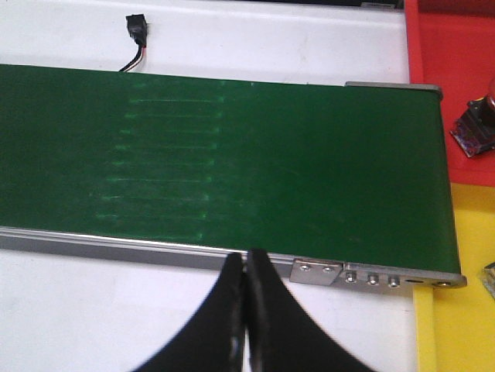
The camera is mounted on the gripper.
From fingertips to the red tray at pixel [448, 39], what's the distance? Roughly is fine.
17in.
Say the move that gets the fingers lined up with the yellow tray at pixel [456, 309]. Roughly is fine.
6in right; 5in down.
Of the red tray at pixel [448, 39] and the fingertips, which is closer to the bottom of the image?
The fingertips.
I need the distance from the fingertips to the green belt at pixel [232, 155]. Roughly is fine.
7in.
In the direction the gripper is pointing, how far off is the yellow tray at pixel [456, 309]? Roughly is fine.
6in.
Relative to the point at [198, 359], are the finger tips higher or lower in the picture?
Higher.
